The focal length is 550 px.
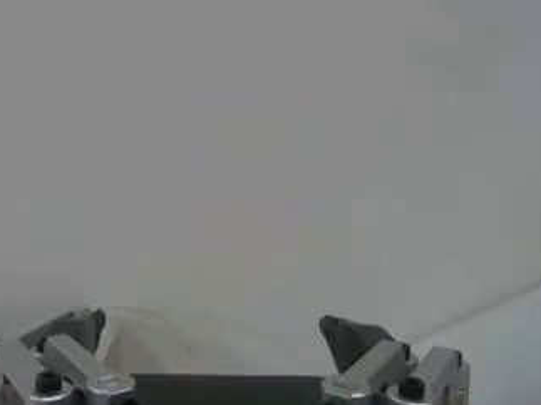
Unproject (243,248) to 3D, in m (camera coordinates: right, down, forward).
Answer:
(-0.036, 0.057, 0.691)

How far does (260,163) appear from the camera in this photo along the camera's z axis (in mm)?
665

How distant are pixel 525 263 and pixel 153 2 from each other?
535mm

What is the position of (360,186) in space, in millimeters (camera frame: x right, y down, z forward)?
(104, -19, 673)

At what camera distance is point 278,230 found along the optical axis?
0.686m

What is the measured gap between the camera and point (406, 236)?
2.262ft

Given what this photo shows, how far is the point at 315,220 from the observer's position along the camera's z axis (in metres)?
0.683

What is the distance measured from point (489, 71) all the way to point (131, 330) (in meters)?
0.535

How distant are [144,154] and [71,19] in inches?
7.20

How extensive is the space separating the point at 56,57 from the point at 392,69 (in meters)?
0.394

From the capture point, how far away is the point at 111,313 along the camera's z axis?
712 millimetres

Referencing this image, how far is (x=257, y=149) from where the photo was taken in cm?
66.1

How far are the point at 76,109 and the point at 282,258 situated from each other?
0.313m

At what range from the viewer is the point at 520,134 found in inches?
26.04

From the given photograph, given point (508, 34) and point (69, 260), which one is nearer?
point (508, 34)

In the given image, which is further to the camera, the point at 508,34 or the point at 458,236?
the point at 458,236

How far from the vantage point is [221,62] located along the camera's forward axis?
0.635 m

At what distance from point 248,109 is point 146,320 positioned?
1.003 ft

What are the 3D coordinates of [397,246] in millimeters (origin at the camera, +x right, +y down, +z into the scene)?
(150, 53, 692)

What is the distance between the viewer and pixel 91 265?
697 mm

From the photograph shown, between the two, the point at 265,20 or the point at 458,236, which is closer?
the point at 265,20
